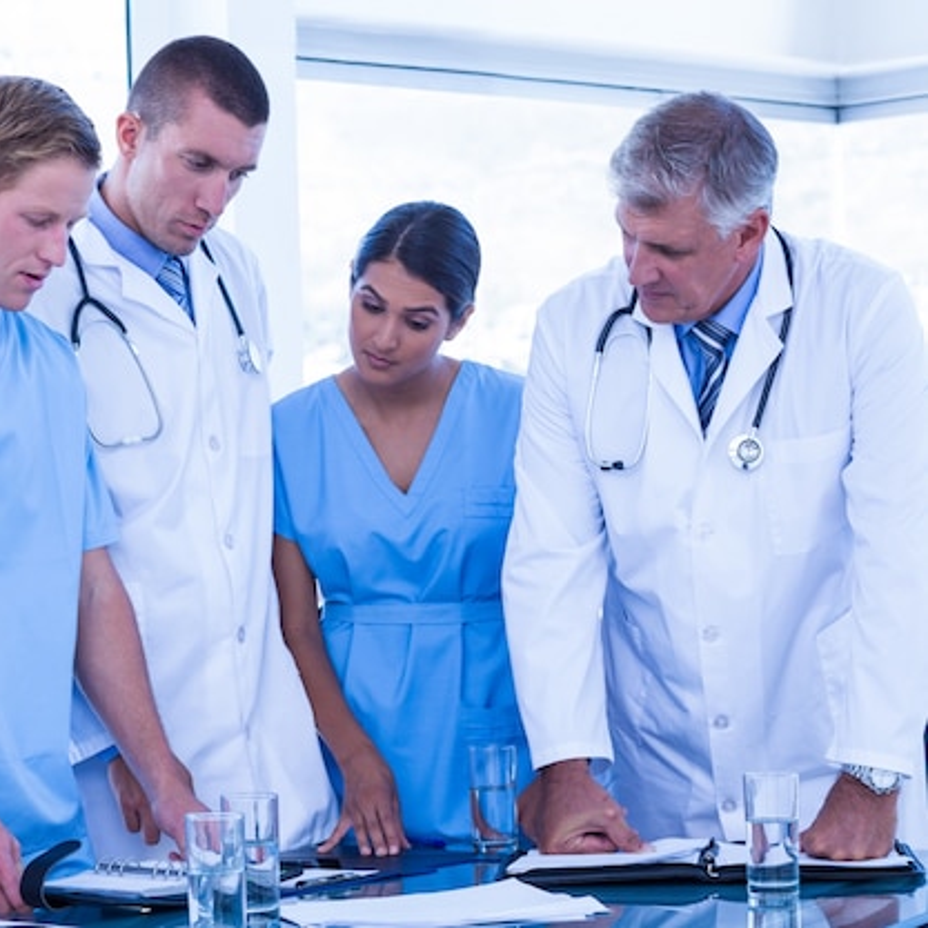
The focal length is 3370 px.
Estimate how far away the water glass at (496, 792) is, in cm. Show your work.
Opposite edges: (494, 743), (493, 853)
True span ≈ 12.9 cm
Apparent span = √((494 − 493)² + (853 − 743)²) = 110 px
Depth = focal length × true span ÷ apparent span = 3370 × 12.9 ÷ 110 = 395.2 cm
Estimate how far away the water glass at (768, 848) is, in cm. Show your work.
Opposite edges: (771, 772), (774, 906)
True span ≈ 14.1 cm
Apparent span = √((774 − 771)² + (906 − 772)²) = 134 px
Depth = focal length × true span ÷ apparent span = 3370 × 14.1 ÷ 134 = 354.6 cm
